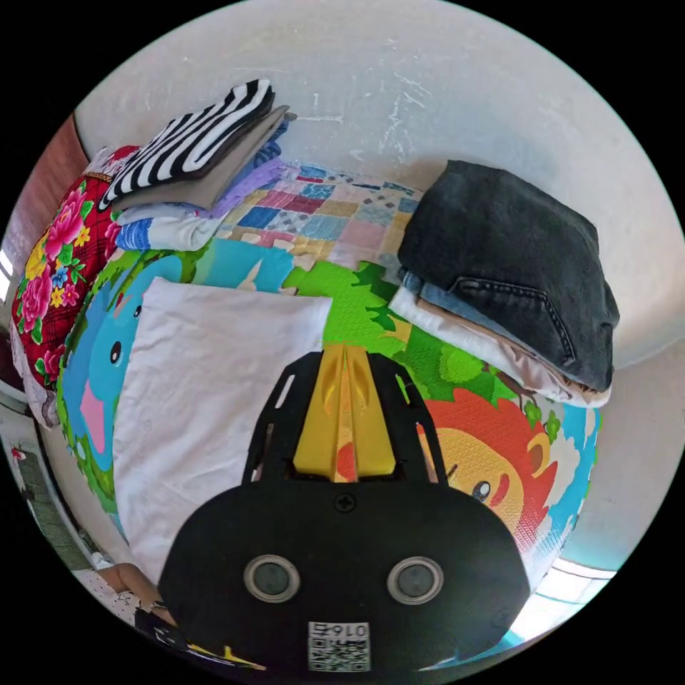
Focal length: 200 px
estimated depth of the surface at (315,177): 19.9 inches.
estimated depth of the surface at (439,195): 9.3 inches.
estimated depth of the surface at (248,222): 16.9 inches.
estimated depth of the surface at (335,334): 13.0 inches.
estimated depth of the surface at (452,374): 12.3 inches.
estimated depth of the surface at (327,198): 18.6 inches.
